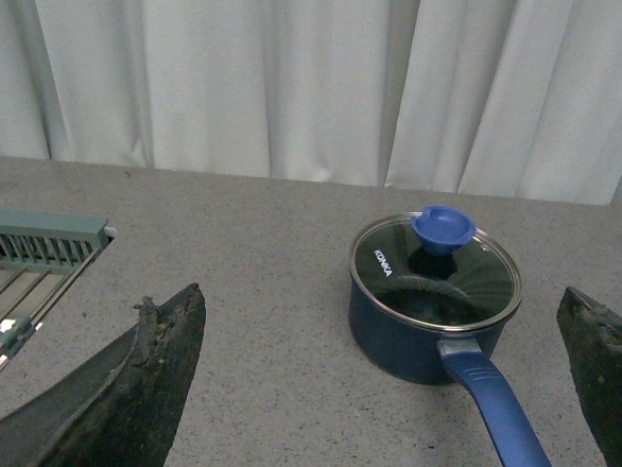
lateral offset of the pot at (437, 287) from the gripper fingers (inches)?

3.2 inches to the right

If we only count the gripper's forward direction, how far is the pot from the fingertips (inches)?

9.0 inches

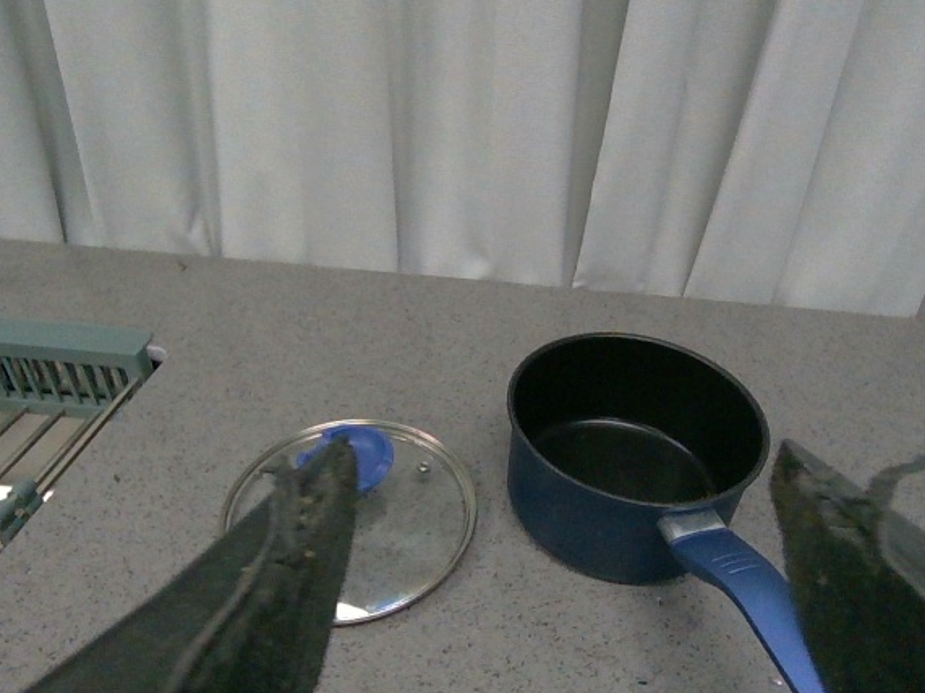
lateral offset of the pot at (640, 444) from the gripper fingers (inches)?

4.0 inches to the right

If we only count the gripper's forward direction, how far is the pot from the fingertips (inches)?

12.7 inches

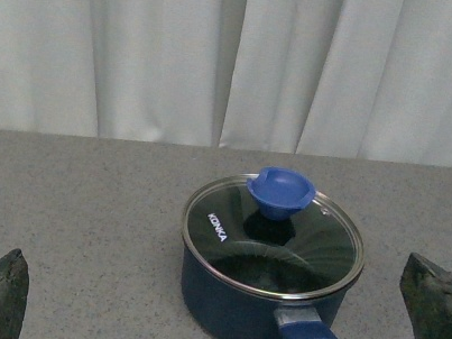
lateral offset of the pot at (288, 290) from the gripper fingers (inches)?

3.3 inches to the right

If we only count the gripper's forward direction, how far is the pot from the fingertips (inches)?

7.4 inches

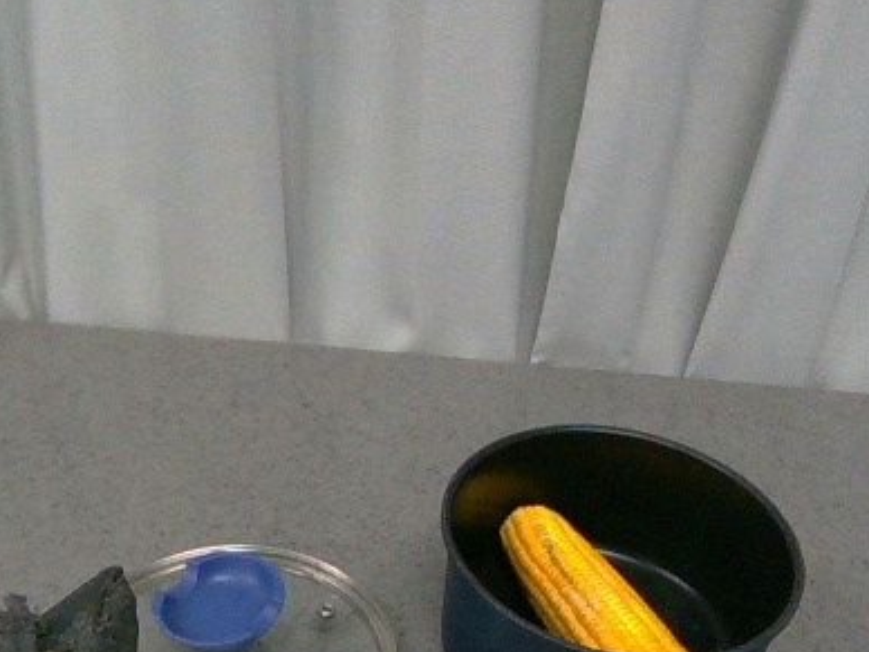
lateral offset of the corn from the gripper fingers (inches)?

2.6 inches to the right

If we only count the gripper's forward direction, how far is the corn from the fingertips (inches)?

10.0 inches

